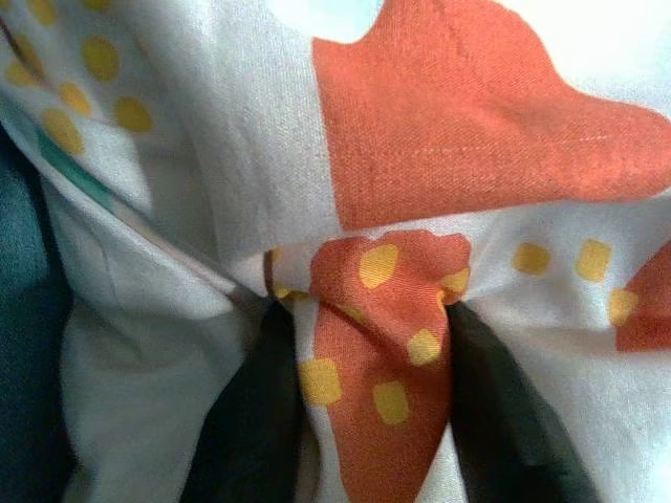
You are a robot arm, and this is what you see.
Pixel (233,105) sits 6 centimeters from the camera.
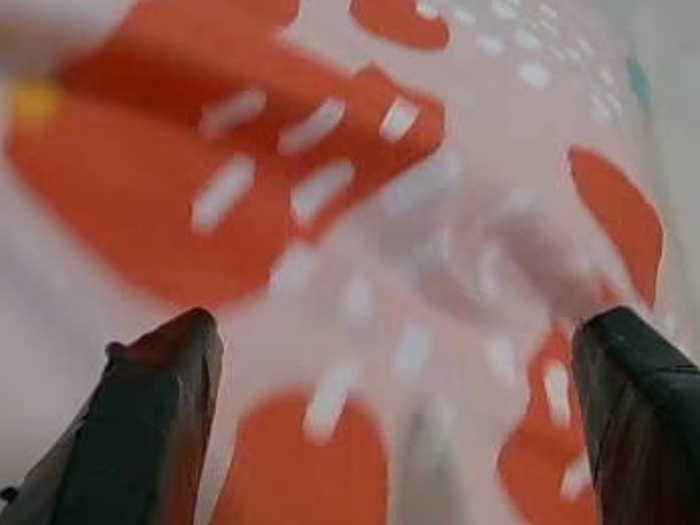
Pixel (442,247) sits 22 centimeters from the camera.
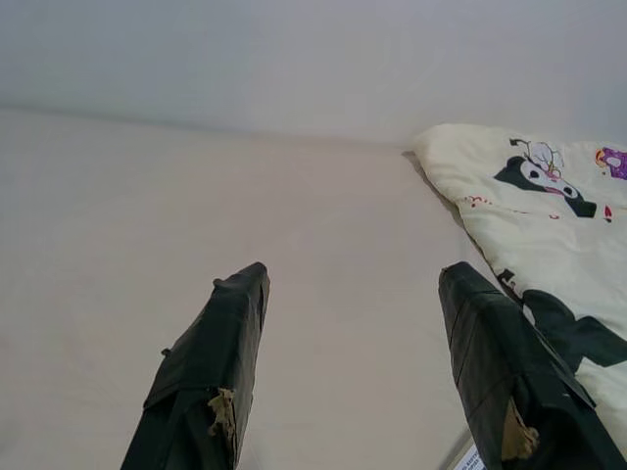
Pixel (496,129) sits 83 centimeters from the camera.
